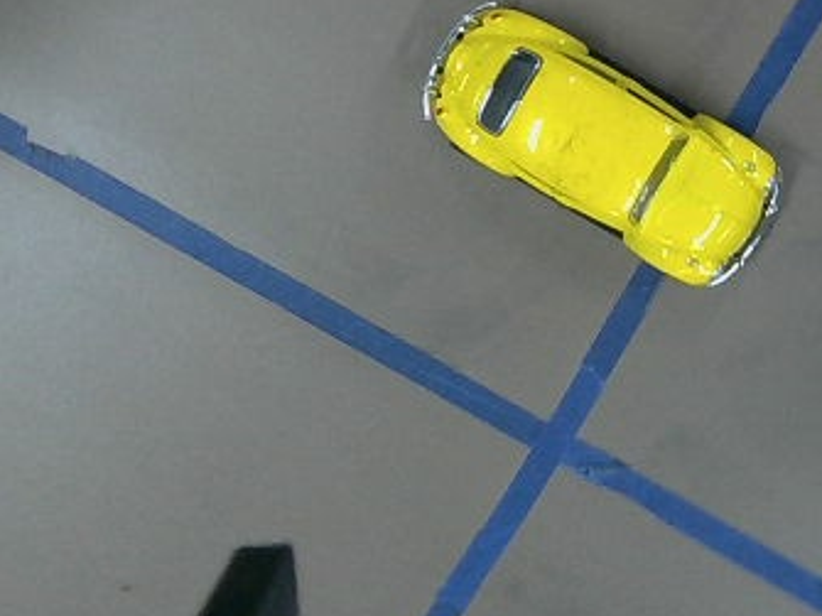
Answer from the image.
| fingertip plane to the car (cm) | 17 |
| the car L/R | left |
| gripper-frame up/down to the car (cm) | 5 up |
